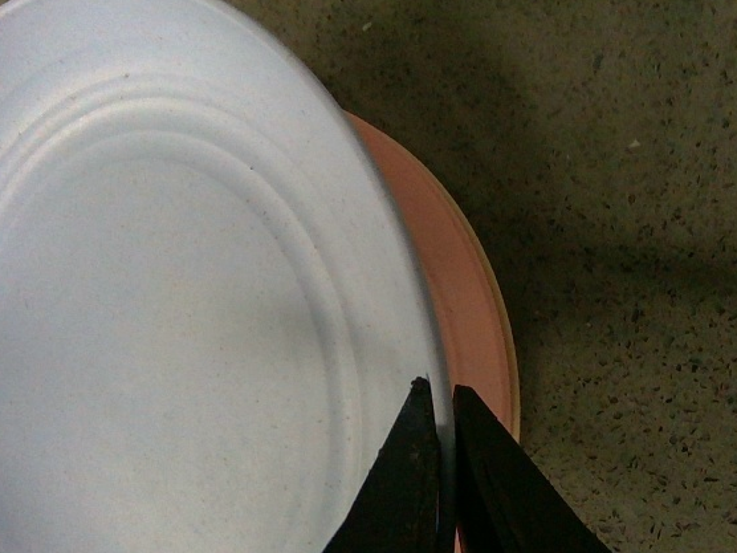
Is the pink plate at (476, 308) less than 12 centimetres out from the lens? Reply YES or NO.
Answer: NO.
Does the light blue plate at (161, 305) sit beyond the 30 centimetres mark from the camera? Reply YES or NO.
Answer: NO.
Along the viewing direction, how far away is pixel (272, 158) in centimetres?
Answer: Roughly 13.2 centimetres.
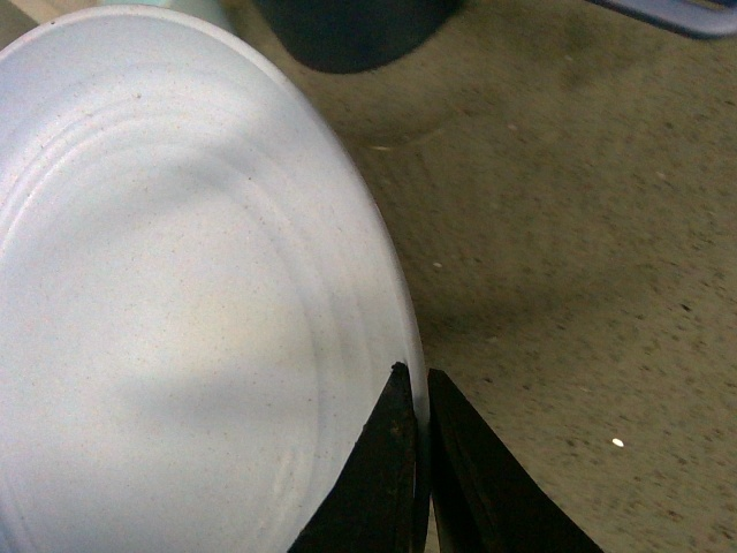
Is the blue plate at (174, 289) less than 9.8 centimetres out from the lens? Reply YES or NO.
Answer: NO.
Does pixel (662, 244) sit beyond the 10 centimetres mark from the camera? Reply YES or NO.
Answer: YES.
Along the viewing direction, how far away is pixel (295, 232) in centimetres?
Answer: Roughly 12.5 centimetres.
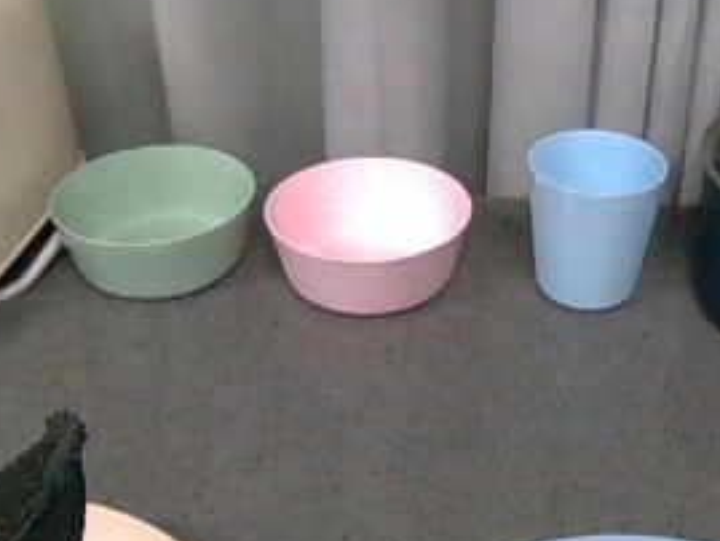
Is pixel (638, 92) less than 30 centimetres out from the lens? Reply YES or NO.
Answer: NO.
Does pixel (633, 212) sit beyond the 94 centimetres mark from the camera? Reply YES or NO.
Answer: NO.
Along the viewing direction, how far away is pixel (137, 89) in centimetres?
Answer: Roughly 75.0 centimetres.
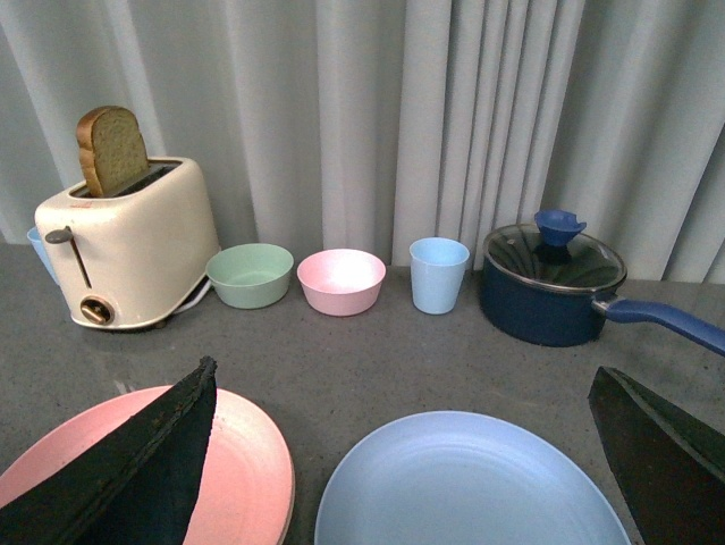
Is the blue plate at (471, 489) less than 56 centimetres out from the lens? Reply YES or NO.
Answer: YES.
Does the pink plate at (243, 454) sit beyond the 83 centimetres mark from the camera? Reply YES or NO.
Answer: NO.
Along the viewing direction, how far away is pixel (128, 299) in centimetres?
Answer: Roughly 52.3 centimetres.
